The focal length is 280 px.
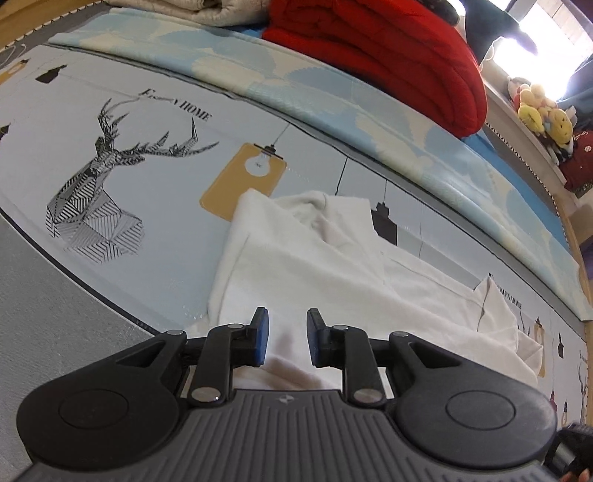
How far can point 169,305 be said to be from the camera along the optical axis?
0.693ft

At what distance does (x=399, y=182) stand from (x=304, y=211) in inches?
8.26

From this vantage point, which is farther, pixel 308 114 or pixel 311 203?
pixel 308 114

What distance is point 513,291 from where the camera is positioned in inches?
15.29

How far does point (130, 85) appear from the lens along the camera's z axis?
317mm

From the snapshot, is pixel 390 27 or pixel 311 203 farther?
pixel 390 27

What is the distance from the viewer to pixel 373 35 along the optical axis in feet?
1.416

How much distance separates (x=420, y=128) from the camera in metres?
0.506

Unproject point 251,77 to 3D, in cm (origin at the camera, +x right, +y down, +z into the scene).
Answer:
(-6.3, -28.6, 39.8)

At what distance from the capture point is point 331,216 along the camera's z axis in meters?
0.283

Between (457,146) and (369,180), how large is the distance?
1.181ft

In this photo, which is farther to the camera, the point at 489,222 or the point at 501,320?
the point at 489,222

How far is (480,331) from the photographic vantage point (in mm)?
310

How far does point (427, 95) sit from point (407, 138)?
174mm

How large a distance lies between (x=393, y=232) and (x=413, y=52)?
1.374ft

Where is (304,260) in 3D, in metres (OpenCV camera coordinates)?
(0.014, 0.011, 0.249)

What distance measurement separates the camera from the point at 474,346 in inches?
10.39
